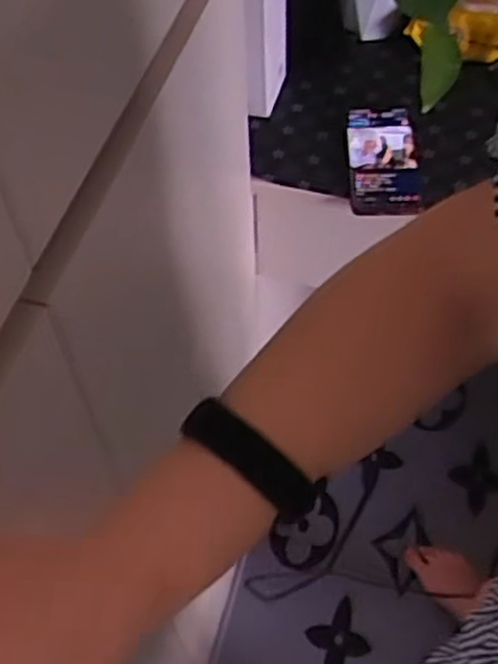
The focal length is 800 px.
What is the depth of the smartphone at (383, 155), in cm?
92.0
